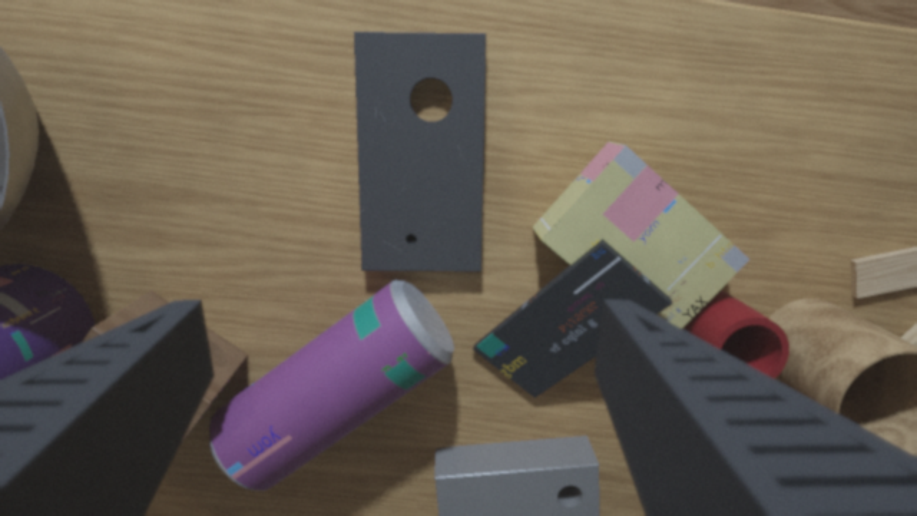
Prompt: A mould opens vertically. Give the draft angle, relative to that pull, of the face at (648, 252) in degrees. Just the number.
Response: 90

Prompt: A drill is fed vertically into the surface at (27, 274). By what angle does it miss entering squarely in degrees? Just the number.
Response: 90

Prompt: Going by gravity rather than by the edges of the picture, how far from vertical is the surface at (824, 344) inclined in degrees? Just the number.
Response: 0

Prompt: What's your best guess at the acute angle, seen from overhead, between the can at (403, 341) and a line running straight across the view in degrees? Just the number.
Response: 37

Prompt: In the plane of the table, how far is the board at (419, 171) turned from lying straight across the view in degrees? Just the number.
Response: 89

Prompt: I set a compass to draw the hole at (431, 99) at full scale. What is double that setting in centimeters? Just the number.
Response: 2

